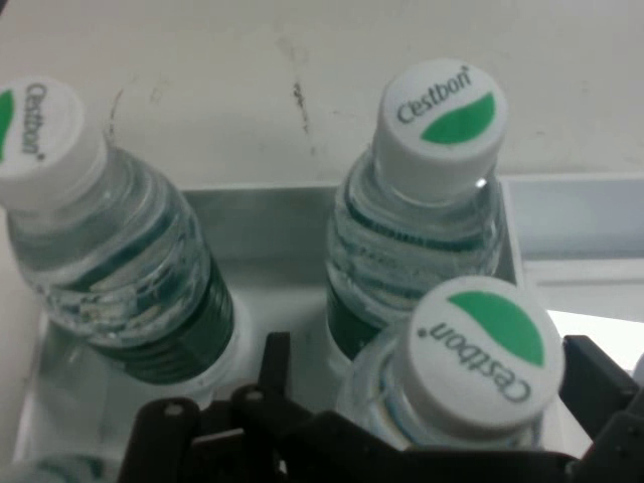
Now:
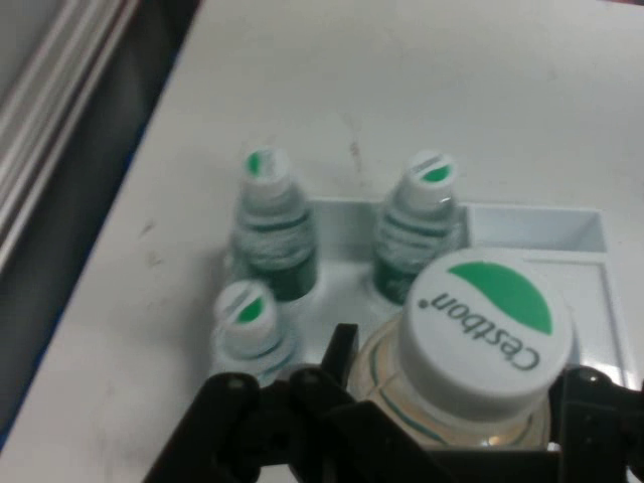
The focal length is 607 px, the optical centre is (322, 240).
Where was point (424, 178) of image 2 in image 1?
[427, 135]
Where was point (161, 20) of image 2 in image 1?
out of view
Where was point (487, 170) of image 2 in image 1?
[510, 116]
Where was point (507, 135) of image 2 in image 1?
[537, 58]
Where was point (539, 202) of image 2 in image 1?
[599, 163]
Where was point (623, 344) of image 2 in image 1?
out of view
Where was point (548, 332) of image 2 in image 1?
moved
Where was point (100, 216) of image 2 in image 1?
out of view
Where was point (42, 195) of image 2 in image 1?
out of view
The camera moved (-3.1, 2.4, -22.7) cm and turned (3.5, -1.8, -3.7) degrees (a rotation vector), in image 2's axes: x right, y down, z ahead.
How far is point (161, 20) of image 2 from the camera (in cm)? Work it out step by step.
Same point in image 1: out of view, so can't triangulate
Estimated depth ≈ 104.1 cm
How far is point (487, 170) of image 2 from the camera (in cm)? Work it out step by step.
Same point in image 1: (510, 116)
Lens distortion: small
Corrected for the turn = (510, 116) rotated by (-3.5, 1.8, 3.7) degrees = (536, 166)
Parallax in x = 536 − 487 = 49 px
Pixels from centre = 536 − 322 = 214 px
Depth = (focal length × move right − pixels from centre × move ahead) ÷ parallax = (607 × (-3.1) − 214 × (-22.7)) ÷ 49 = (-1881.7 − (-4857.8)) ÷ 49 = 2976.1 ÷ 49 = 60.7 cm
